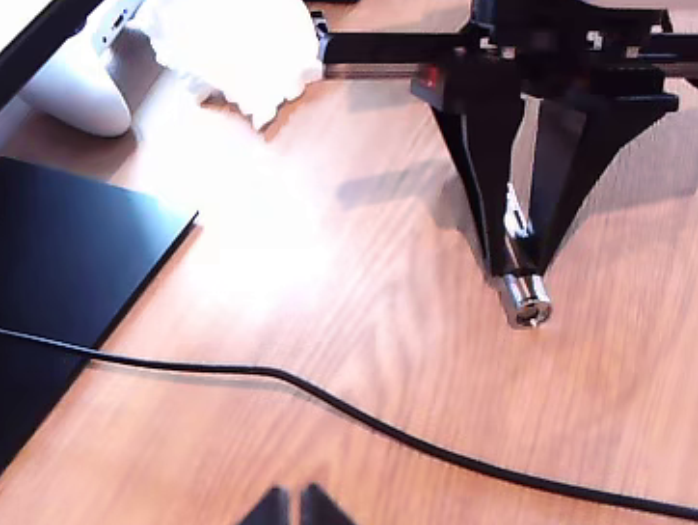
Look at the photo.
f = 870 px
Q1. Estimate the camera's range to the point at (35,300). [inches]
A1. 18.3 in

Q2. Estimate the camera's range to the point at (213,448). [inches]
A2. 14.7 in

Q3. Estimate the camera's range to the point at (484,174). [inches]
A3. 13.8 in

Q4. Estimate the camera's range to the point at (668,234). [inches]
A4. 15.1 in

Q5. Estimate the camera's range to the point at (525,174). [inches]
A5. 17.0 in

